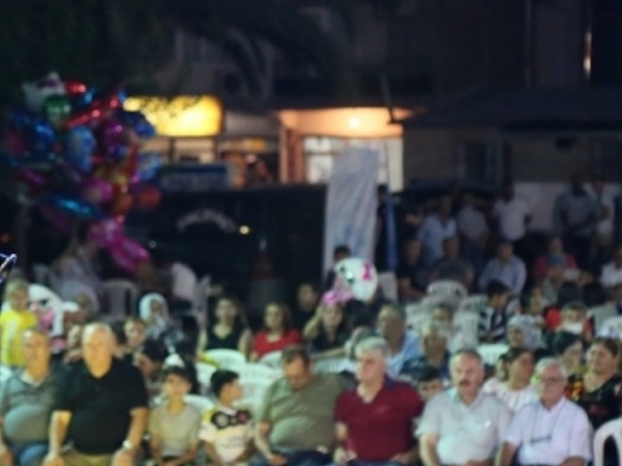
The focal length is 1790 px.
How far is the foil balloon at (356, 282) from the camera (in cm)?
1220.3
